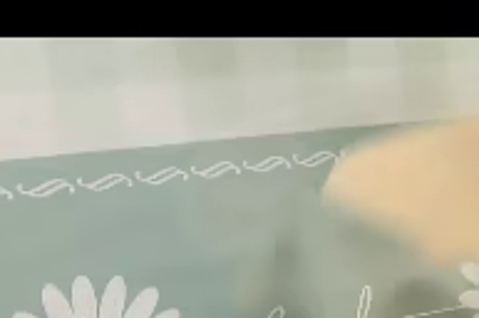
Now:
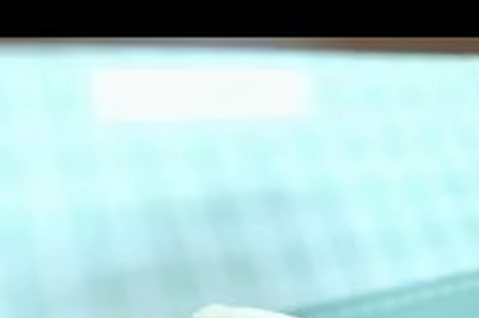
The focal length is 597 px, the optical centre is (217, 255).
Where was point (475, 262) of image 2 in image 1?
out of view
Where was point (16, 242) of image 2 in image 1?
out of view
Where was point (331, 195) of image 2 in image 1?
out of view
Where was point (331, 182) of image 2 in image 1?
out of view
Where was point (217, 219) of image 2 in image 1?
out of view
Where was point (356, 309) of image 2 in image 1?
out of view
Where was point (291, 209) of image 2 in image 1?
out of view
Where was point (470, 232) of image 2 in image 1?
out of view
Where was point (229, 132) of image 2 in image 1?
out of view
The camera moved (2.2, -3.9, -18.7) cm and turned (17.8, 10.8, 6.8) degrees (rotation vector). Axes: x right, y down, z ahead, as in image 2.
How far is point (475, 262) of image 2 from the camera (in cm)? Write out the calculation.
Match in image 1: out of view, so can't triangulate
Depth ≈ 81.4 cm
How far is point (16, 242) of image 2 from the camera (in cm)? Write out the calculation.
Match in image 1: out of view, so can't triangulate
Depth ≈ 56.1 cm
